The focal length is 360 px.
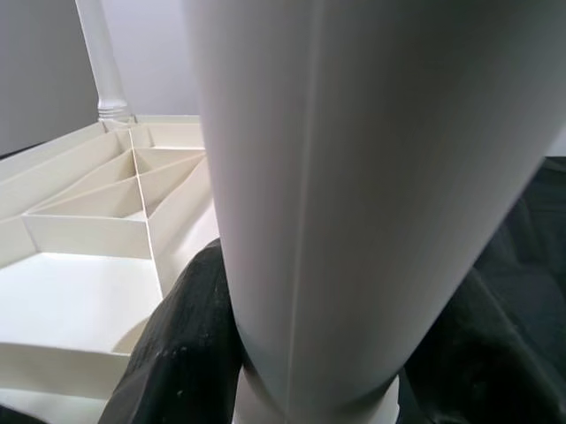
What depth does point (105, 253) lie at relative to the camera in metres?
0.238

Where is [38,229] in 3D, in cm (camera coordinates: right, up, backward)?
(-16.7, -1.5, -24.1)

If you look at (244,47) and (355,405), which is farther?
(355,405)

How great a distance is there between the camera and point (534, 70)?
0.131ft

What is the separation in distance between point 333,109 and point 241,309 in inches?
1.44

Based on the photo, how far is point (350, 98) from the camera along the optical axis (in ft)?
0.140

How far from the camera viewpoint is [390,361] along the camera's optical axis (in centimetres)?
6.1

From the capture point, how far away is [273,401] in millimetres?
66

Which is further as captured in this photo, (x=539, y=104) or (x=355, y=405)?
(x=355, y=405)

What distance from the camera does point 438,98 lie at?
0.041 metres

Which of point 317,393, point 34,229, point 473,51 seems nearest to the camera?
point 473,51

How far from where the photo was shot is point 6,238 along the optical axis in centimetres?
24.1

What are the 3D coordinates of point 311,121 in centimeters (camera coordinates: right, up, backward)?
(0.3, 1.1, -4.5)

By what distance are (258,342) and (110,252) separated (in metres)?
0.209

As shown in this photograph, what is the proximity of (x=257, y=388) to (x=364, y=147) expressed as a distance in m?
0.049

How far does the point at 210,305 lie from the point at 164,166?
1.086 feet

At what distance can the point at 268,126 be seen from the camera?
4.7cm

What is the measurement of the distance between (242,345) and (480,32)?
0.192ft

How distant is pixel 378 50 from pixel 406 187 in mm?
18

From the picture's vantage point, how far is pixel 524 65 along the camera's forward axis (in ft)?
0.130

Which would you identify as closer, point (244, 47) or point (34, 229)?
point (244, 47)

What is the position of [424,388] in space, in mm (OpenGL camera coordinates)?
(24, -32, -62)

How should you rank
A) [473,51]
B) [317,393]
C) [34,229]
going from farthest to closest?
[34,229], [317,393], [473,51]
